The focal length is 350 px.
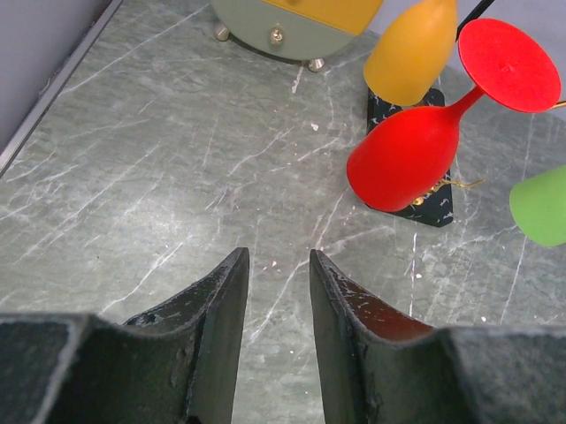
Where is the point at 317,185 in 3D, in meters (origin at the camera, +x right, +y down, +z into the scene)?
(0.049, -0.039, 0.478)

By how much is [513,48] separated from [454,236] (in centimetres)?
34.3

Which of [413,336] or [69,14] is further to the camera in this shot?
[69,14]

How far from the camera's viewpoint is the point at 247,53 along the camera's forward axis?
531 millimetres

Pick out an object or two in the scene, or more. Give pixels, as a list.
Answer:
- red glass (402,169)

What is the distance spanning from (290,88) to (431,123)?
0.990 ft

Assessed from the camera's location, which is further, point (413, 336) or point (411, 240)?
point (411, 240)

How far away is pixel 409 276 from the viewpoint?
468 millimetres

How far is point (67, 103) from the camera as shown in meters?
0.415

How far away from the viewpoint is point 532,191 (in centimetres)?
37.1

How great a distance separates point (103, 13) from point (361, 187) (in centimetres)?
44.6

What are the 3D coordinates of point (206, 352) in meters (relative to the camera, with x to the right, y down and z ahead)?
(-0.017, 0.030, 0.075)

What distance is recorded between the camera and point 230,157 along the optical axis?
1.491 feet

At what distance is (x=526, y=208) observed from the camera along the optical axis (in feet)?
1.228

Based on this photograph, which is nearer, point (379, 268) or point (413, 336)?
point (413, 336)

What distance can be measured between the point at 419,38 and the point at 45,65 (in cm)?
44.2

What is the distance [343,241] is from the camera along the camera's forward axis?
1.501 feet

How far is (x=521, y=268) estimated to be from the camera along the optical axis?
53.4 centimetres
